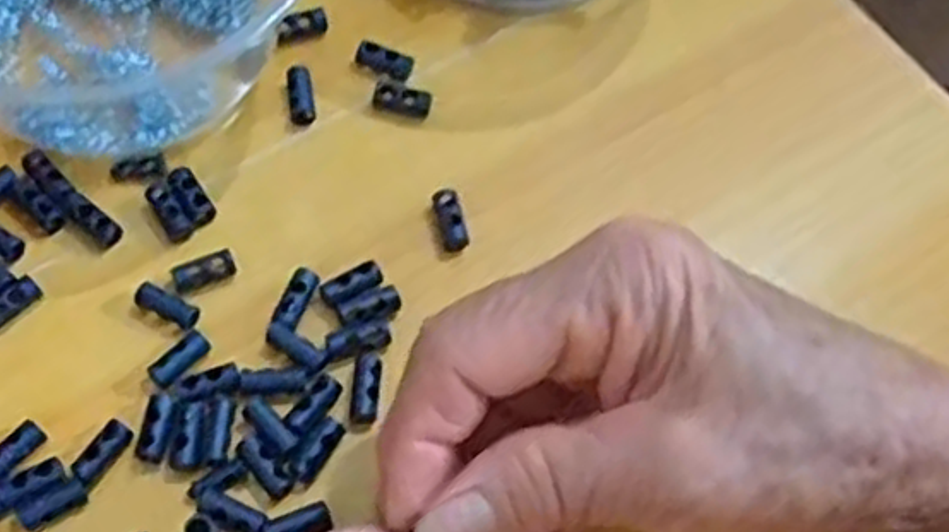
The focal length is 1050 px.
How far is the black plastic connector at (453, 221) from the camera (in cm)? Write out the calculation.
Endpoints: (441, 189), (458, 253)
Actual span ≈ 2.0 cm
Span in pixels = √((458 − 441)² + (253 − 189)²) = 66 px
Distance = focal length × actual span / span in pixels = 1050 × 2.0 / 66 = 31.8 cm
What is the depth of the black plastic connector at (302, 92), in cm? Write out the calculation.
Endpoints: (297, 65), (304, 127)
Actual span ≈ 2.0 cm
Span in pixels = √((304 − 297)² + (127 − 65)²) = 62 px
Distance = focal length × actual span / span in pixels = 1050 × 2.0 / 62 = 33.9 cm
